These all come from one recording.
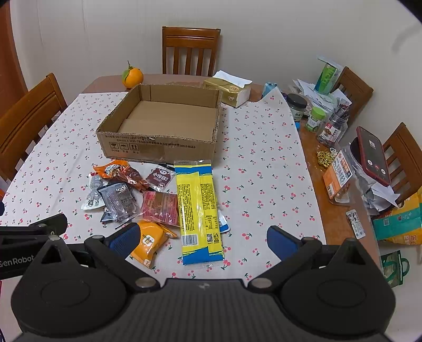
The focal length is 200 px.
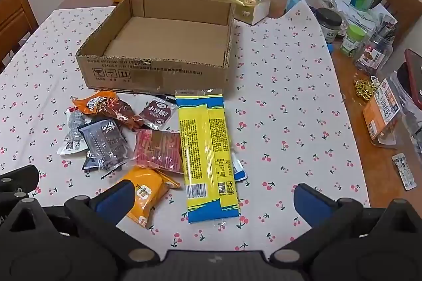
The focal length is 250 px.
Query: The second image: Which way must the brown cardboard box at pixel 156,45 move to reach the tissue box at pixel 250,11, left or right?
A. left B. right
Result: B.
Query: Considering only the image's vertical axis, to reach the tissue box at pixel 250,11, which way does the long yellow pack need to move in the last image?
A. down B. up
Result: B.
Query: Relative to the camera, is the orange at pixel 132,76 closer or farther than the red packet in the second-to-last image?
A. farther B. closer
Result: A.
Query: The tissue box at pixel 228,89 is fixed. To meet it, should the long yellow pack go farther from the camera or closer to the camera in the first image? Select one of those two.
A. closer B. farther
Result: B.
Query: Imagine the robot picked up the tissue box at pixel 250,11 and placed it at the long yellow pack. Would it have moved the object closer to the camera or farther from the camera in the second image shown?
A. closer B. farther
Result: A.
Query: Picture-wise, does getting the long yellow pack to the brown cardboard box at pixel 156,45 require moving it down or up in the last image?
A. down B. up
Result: B.
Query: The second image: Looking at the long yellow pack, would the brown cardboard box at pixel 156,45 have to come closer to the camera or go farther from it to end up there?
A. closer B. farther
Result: A.
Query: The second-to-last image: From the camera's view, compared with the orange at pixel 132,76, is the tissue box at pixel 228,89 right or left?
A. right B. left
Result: A.
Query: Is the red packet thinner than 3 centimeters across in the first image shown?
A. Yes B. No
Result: B.
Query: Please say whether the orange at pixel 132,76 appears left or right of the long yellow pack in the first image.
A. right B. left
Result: B.
